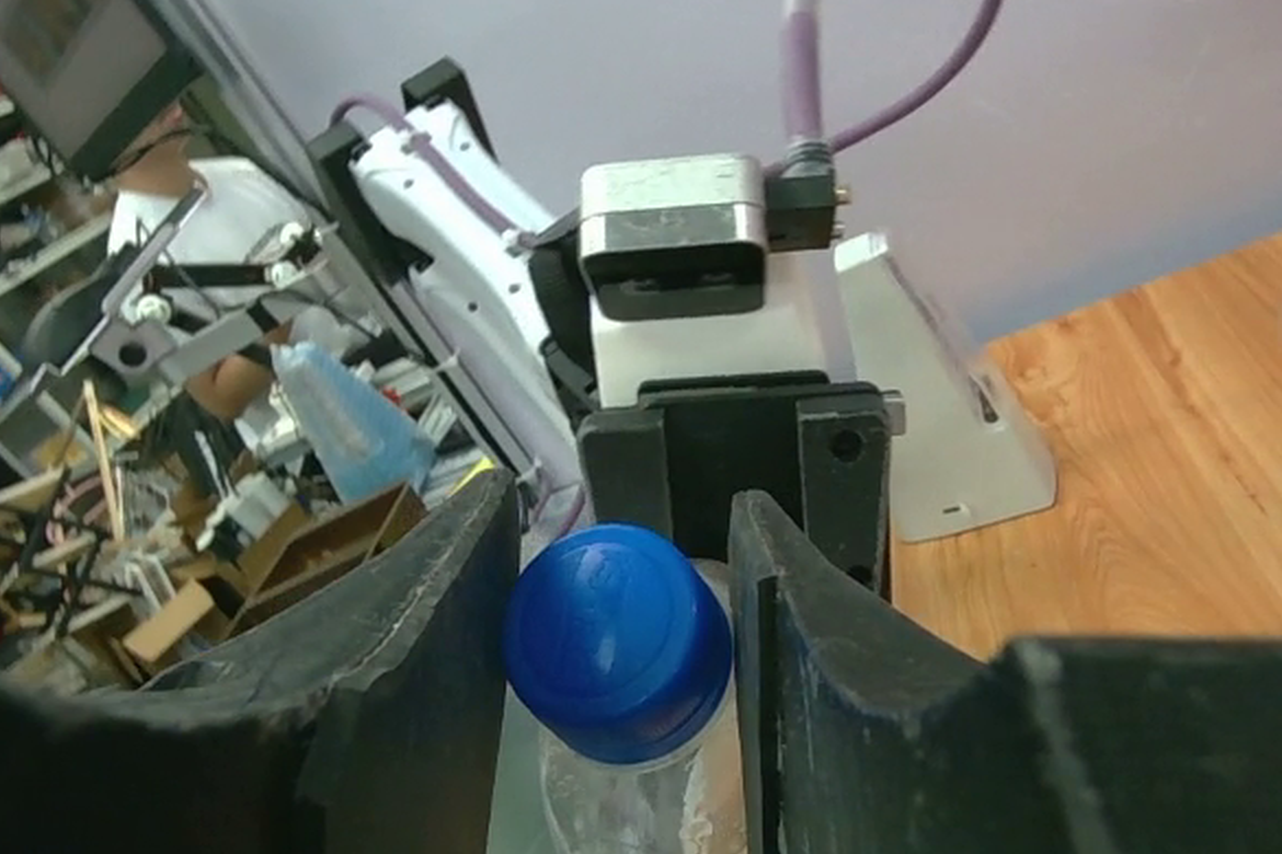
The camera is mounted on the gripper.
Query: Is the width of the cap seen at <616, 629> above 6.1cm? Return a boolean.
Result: false
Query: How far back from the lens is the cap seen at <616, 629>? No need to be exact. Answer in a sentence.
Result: The depth of the cap seen at <616, 629> is 0.12m.
